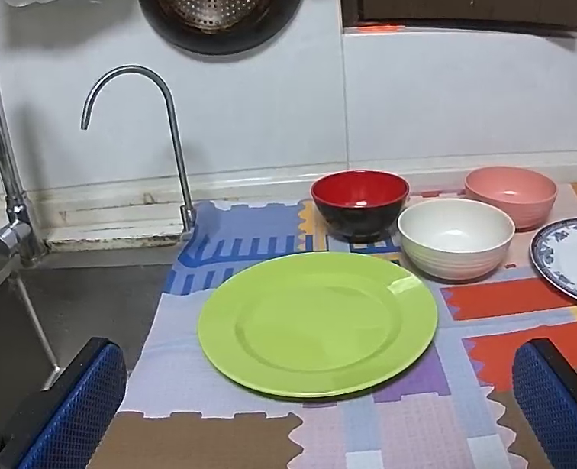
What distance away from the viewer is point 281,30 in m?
0.568

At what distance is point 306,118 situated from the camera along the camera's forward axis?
2.049ft

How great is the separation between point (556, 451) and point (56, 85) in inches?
27.90

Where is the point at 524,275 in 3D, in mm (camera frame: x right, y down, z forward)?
(250, 46, 454)

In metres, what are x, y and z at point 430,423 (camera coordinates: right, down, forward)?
(0.099, 0.136, 0.304)

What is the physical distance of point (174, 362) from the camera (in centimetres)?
39.6

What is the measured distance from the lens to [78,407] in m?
0.083

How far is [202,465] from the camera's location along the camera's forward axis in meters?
0.291

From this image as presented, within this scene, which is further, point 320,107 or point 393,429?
point 320,107

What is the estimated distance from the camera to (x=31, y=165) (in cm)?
66.1

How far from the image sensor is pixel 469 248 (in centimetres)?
49.8

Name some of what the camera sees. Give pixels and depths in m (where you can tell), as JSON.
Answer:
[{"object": "red-and-black bowl", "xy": [359, 205]}, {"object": "cream bowl", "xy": [456, 239]}, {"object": "green plate", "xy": [317, 327], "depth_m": 0.414}, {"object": "pink bowl", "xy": [510, 195]}]

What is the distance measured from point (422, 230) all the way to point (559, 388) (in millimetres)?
440

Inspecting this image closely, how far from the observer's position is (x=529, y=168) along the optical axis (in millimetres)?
620

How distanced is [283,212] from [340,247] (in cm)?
11.4

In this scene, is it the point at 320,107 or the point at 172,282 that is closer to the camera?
the point at 172,282

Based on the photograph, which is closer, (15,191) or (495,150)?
(15,191)

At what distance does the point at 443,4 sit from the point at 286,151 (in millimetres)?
305
